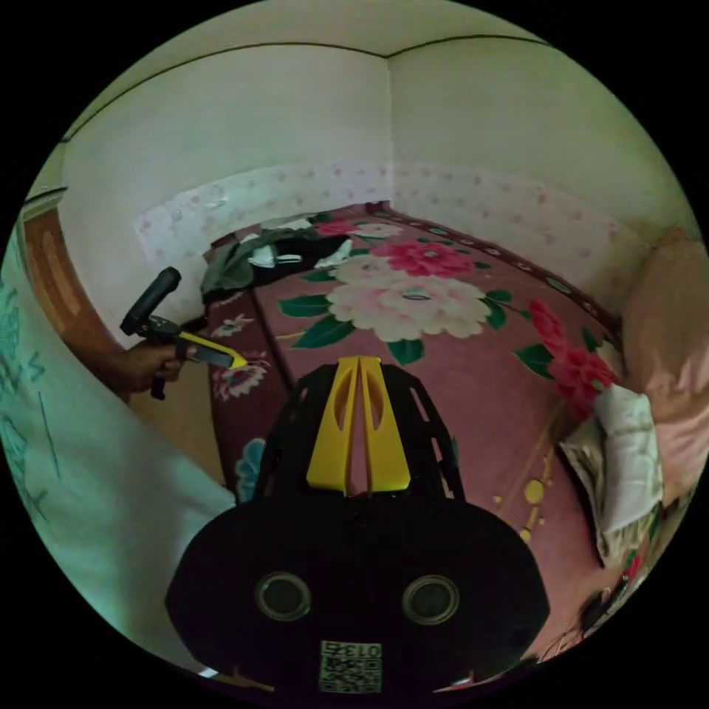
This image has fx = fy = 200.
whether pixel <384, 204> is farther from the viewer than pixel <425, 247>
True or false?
true

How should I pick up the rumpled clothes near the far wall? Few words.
Pinch a loose fold and lift slowly

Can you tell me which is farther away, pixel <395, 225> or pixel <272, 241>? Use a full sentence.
Of pixel <395, 225> and pixel <272, 241>, the more remote from the camera is pixel <395, 225>.

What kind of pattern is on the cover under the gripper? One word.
Floral

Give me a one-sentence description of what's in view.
A gripper with yellow fingers is held over a pink flowered bedspread in a corner of a room, with rumpled clothes at the far end, folded fabric on the right, and a hand holding another yellow-tipped gripper on the left.

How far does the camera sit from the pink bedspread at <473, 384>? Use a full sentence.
Looking through the camera, the pink bedspread at <473, 384> is about 55.0cm away.

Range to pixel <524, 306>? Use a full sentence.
The scene depth at pixel <524, 306> is 85.2cm.

